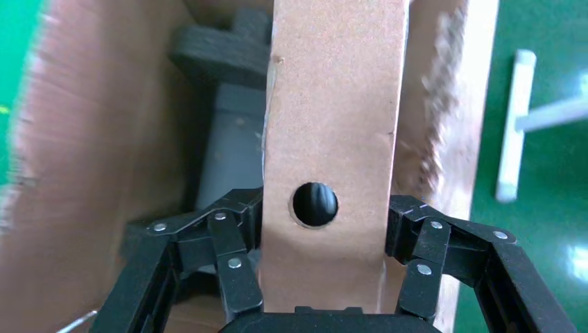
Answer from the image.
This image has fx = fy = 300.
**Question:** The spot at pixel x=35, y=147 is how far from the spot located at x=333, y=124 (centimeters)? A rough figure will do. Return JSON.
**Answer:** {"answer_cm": 25}

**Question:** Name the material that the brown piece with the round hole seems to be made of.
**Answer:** Brown cardboard

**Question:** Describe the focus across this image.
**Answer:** The gripper and the piece between its jaws are fairly sharp, while the background is blurry.

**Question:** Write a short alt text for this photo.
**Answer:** A black gripper closes on a strip of brown cardboard with a round hole, above an open cardboard box on a green surface.

